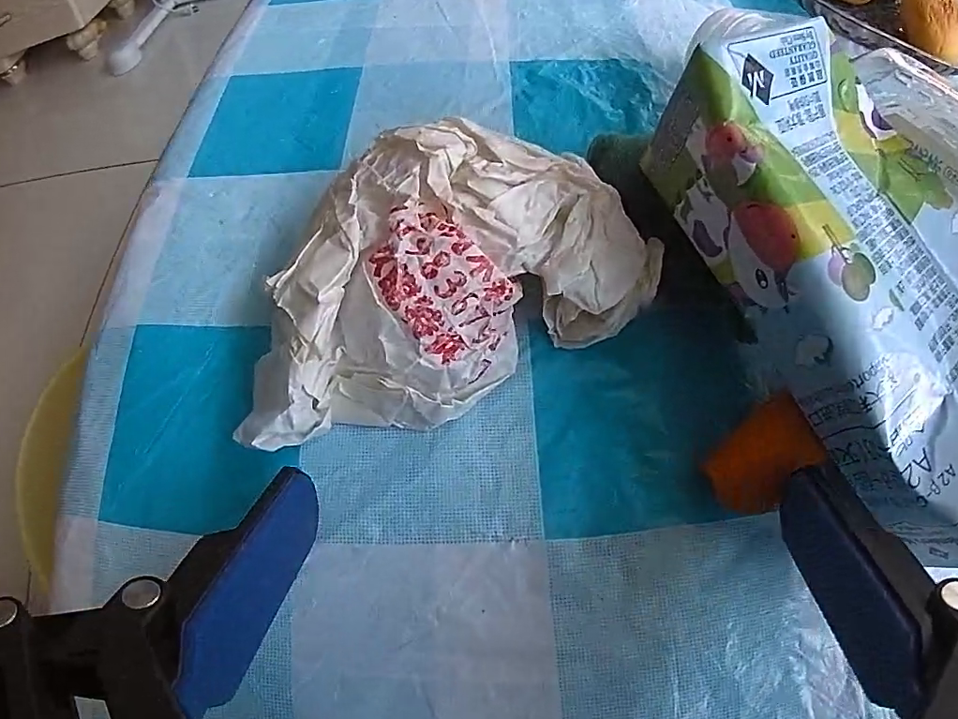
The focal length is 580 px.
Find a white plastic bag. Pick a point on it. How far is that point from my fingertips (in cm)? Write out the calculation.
Where the fingertips would meet: pixel (543, 460), depth ≈ 13.1 cm
White plastic bag: pixel (395, 300), depth ≈ 11.5 cm
Ahead = object depth - fingertip depth = 11.5 - 13.1 = -1.6 cm
Right of the fingertips ≈ -3.0 cm
Down from the fingertips ≈ -3.7 cm
Straight-line distance = √(ahead² + right² + down²) = √((-1.6)² + (-3.0)² + (-3.7)²) = 5.0 cm
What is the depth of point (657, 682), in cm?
10.1
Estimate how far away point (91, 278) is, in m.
0.64
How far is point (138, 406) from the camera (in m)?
0.12
